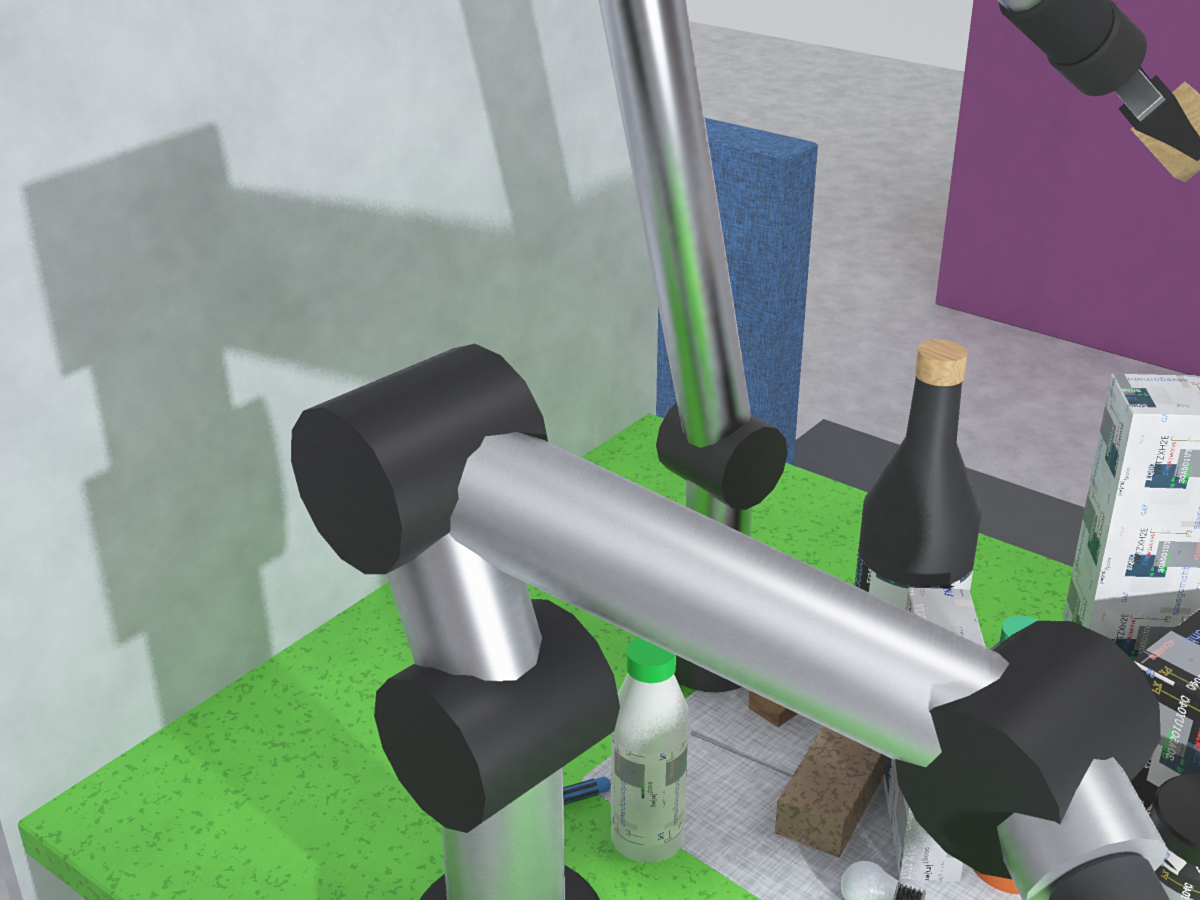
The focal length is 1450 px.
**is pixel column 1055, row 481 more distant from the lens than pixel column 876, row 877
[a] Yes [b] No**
[a] Yes

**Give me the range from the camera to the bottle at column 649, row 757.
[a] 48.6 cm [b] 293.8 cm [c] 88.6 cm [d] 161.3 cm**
[c] 88.6 cm

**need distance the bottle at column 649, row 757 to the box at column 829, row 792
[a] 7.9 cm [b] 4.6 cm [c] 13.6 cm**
[c] 13.6 cm

